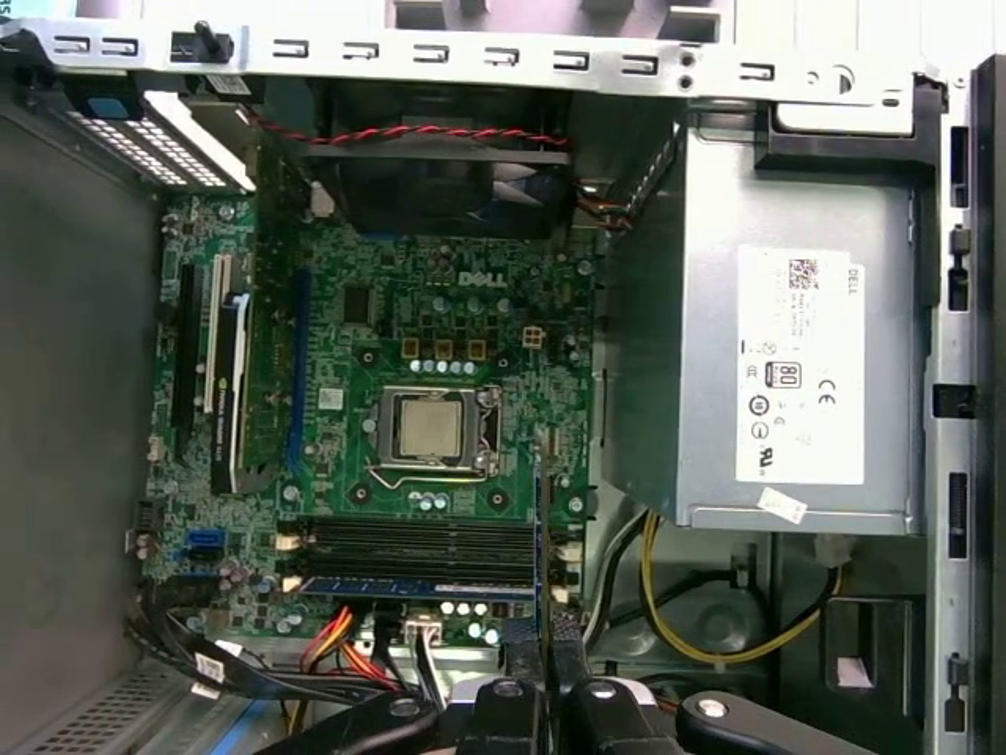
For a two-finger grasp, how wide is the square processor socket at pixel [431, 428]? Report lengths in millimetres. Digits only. 45
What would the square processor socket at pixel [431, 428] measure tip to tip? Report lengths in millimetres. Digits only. 66
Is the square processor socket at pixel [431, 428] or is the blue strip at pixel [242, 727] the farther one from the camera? square processor socket
